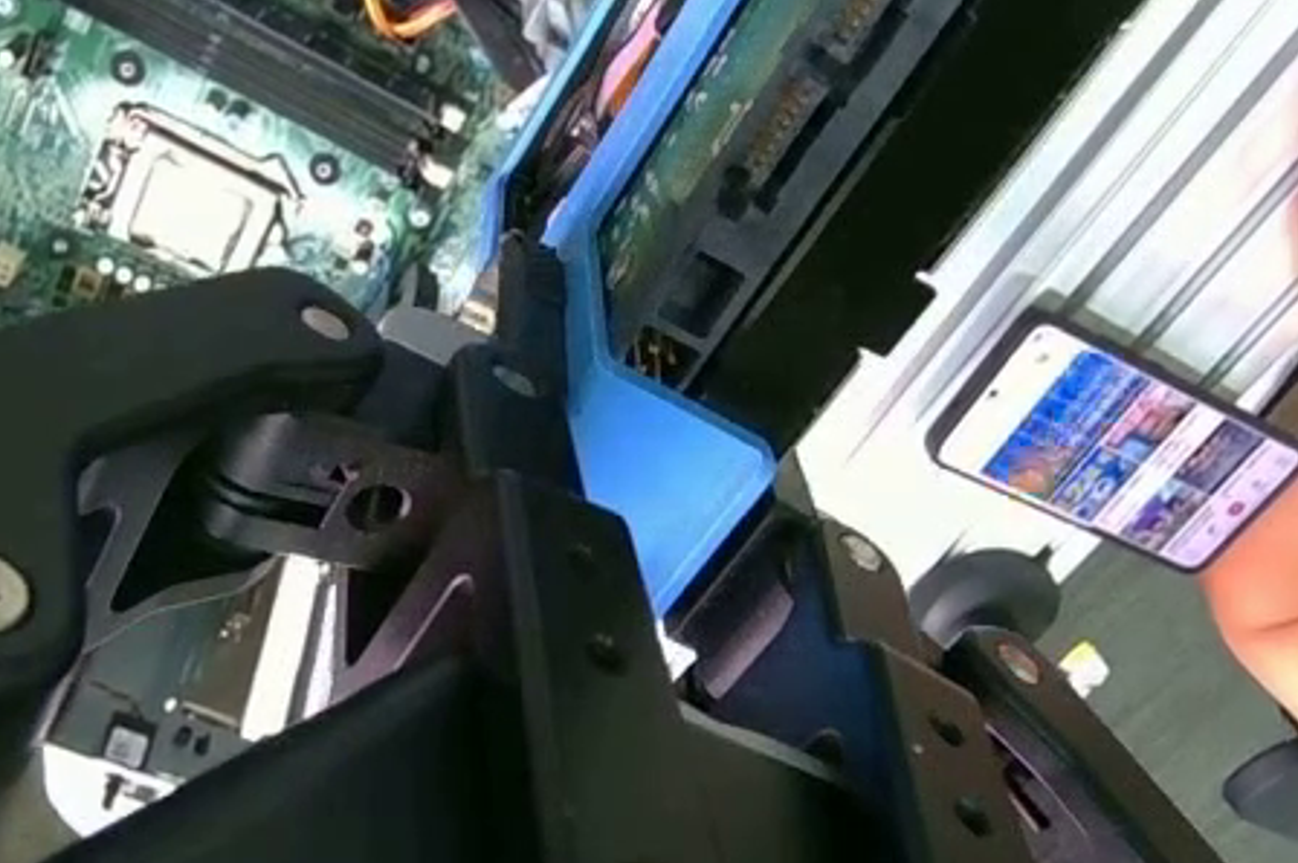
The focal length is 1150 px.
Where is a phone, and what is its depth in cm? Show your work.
Pixel: (1061, 424)
Edges: (1078, 525), (1158, 371)
Apparent span = √((1158 - 1078)² + (525 - 371)²) = 174 px
Actual span ≈ 7.8 cm
Distance from the camera = focal length · actual span / apparent span = 1150 · 7.8 / 174 = 51.6 cm
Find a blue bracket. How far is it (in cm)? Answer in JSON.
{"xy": [682, 473], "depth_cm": 12.9}
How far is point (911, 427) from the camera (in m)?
0.502
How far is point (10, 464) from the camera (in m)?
0.075
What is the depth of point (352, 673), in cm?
10.7
